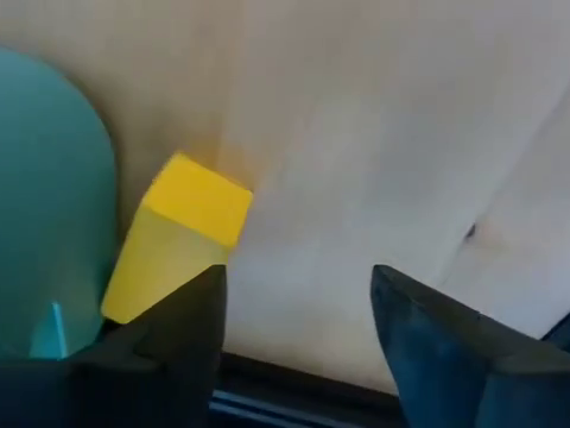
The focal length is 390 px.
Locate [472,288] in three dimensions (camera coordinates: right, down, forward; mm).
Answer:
(75, 30, 157)

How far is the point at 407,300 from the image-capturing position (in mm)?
85

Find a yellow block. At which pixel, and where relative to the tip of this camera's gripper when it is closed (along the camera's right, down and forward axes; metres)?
[173,252], offset (-0.039, -0.009, 0.004)

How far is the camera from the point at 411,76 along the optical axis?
4.33 inches

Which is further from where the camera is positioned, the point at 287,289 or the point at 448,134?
the point at 287,289

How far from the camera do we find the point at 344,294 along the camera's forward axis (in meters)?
0.167

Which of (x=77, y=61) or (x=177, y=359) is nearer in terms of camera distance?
(x=177, y=359)

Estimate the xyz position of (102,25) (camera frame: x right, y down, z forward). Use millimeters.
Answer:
(-53, -55, 110)

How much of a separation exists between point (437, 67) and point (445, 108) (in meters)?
0.013

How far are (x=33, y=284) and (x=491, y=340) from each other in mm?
94

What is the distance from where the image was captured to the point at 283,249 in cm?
15.5

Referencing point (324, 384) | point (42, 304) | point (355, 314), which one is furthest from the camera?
point (324, 384)

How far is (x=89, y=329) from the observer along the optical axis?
11.2cm

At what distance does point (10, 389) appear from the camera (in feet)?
0.110

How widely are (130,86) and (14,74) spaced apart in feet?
0.105

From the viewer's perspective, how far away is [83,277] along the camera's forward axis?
107 millimetres

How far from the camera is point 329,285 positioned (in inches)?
6.51

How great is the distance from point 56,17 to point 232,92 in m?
0.055
